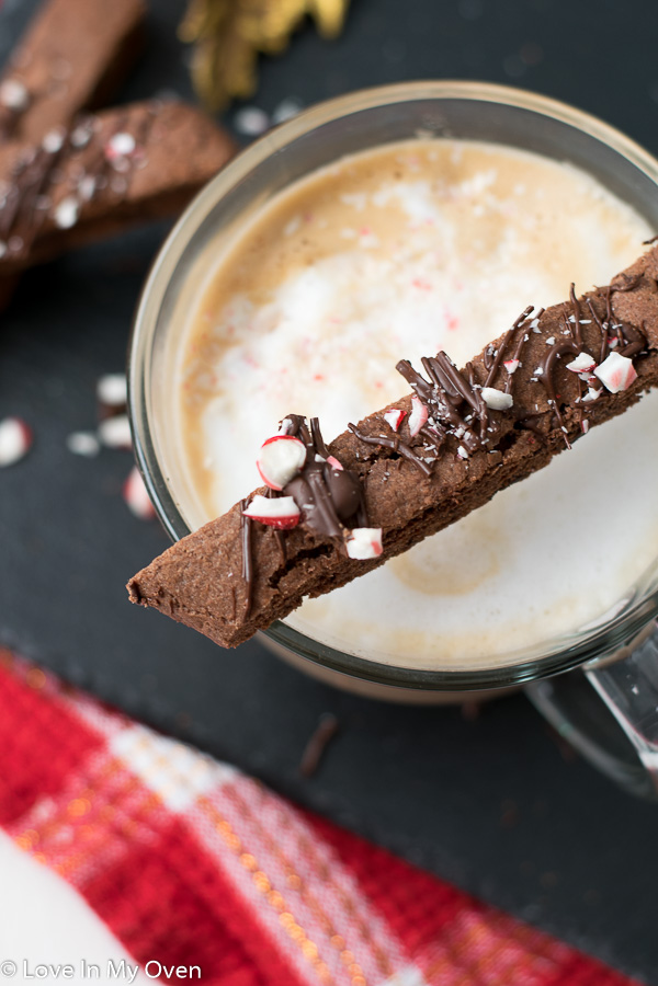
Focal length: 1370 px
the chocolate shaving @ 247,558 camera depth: 22.2 cm
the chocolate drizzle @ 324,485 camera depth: 22.3 cm
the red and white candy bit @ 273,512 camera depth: 22.2 cm
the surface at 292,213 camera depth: 27.8 cm
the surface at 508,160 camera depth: 27.9 cm
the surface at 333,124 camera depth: 28.1 cm
